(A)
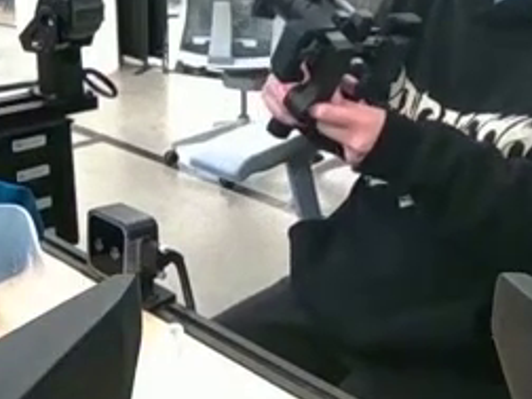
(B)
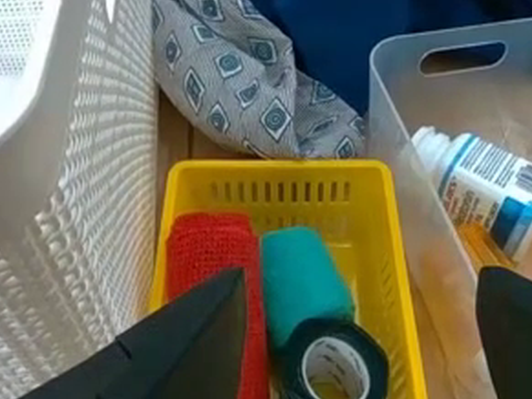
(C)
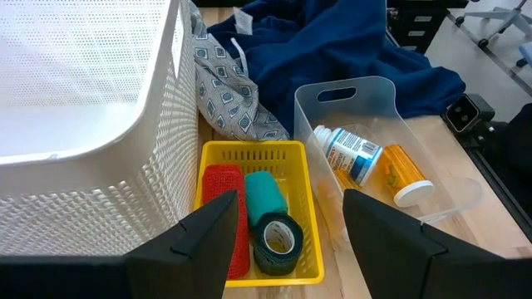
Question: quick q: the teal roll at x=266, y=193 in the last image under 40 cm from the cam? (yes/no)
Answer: yes

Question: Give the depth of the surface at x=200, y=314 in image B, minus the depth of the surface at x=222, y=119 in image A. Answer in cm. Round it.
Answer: -359

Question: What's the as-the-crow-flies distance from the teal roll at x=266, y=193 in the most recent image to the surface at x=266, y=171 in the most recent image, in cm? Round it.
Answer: 6

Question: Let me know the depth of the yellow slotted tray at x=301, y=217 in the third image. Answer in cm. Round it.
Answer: 28

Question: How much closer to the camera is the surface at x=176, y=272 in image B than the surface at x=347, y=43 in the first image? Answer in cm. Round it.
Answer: 30

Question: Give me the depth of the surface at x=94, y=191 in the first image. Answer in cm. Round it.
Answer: 299

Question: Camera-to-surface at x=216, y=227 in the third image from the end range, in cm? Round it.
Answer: 271

